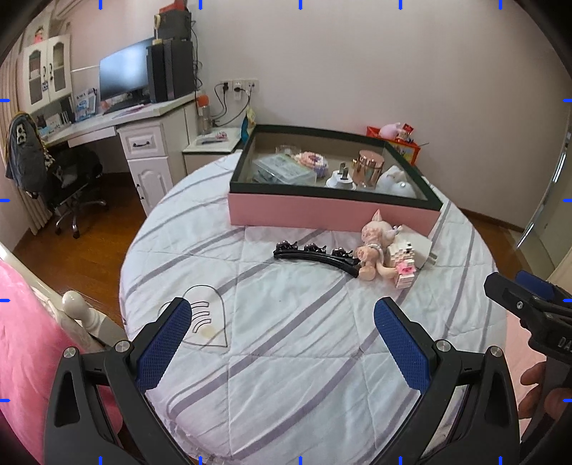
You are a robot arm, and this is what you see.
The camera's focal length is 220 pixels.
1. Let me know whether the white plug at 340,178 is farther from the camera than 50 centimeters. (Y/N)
N.
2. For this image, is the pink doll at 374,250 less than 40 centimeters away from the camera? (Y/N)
Y.
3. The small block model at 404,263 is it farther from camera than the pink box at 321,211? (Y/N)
N.
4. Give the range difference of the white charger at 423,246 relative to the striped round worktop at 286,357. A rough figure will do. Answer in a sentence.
The white charger at 423,246 is farther from the camera than the striped round worktop at 286,357 by 8 centimeters.
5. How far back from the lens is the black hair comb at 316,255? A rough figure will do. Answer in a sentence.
Relative to the camera, the black hair comb at 316,255 sits at a depth of 23 centimeters.
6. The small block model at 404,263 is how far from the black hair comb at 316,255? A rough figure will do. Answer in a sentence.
The straight-line distance between the black hair comb at 316,255 and the small block model at 404,263 is 9 centimeters.
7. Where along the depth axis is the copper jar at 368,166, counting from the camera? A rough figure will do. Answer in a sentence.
The range from the camera to the copper jar at 368,166 is 32 centimeters.
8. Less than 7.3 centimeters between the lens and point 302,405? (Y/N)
N.
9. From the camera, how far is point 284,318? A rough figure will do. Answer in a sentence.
Point 284,318 lies at roughly 18 centimeters from the camera.
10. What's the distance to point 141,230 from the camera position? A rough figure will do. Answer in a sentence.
The distance between the lens and point 141,230 is 25 centimeters.
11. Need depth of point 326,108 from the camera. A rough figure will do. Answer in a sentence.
From where the picture was taken, point 326,108 is about 122 centimeters away.
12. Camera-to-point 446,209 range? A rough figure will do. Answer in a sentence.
The distance between the lens and point 446,209 is 33 centimeters.
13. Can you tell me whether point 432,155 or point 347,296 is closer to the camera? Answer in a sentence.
Comparing how far point 432,155 and point 347,296 are from the camera, the nearer is point 347,296.
